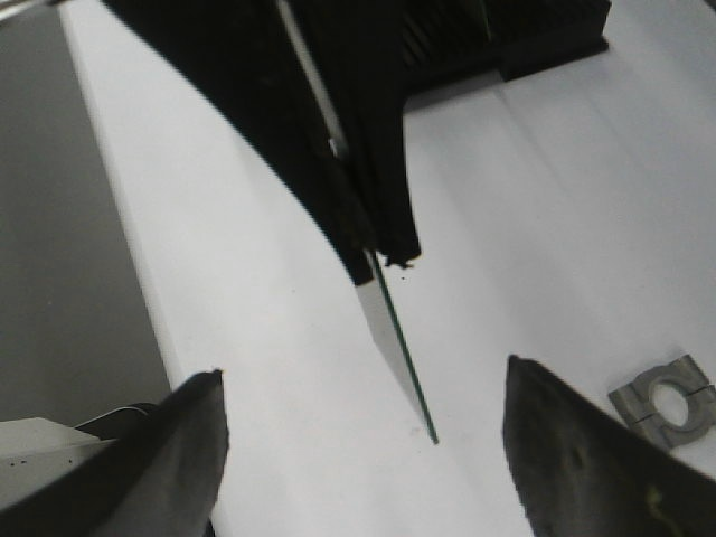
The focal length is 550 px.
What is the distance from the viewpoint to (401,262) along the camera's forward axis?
0.119 metres

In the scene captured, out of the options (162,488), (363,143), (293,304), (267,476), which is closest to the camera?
(162,488)

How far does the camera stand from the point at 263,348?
0.312 meters

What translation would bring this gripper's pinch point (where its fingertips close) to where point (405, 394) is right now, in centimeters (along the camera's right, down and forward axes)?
(2.5, 4.4, 18.6)

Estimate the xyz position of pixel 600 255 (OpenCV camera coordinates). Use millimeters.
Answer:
(154, 0, 348)

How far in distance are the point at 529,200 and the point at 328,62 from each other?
0.293 metres

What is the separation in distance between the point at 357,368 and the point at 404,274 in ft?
0.214

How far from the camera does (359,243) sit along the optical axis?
0.111 meters

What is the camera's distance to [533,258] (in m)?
0.345

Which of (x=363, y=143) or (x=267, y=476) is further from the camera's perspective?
(x=267, y=476)

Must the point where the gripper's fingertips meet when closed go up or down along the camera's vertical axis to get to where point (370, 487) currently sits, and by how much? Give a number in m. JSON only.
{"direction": "down", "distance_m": 0.086}

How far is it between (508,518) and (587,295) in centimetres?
13.7

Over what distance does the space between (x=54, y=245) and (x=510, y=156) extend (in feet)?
3.804

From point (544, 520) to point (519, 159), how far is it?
0.313m

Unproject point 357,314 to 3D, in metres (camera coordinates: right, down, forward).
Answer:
(0.002, 0.035, 0.324)

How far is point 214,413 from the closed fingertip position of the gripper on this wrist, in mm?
32

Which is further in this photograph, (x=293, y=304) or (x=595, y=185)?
(x=595, y=185)

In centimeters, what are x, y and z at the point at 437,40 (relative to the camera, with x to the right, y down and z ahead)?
(5.7, -14.7, 38.0)

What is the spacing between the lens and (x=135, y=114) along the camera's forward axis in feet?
1.252

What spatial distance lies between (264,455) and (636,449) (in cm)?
23.8

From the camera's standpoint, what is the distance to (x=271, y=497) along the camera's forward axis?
27.9 centimetres

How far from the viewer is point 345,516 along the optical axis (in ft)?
0.907

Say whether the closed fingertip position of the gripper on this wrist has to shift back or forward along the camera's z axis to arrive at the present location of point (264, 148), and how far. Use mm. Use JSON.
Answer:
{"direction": "back", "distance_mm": 18}

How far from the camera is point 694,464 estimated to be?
29.4 cm

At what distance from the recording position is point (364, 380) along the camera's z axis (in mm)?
307

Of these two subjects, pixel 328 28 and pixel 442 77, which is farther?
pixel 442 77

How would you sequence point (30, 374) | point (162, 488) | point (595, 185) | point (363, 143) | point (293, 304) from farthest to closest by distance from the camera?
point (30, 374), point (595, 185), point (293, 304), point (363, 143), point (162, 488)
